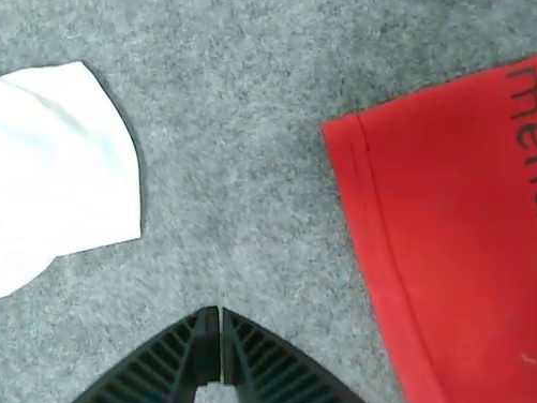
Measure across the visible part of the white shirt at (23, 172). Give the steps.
Real size ≈ 11.2 cm
Edge pixels: (23, 70), (23, 285)
Size in the image = 285 - 70 = 215 px
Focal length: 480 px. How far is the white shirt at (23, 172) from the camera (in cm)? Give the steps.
Distance from the camera = focal length * real size / size in the image = 480 * 11.2 / 215 = 25.0 cm
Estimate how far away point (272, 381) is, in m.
0.101
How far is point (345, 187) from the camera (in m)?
0.216
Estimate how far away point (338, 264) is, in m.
0.228
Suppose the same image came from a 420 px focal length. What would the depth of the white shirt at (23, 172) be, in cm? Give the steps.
Distance from the camera = focal length * real size / size in the image = 420 * 11.2 / 215 = 21.9 cm
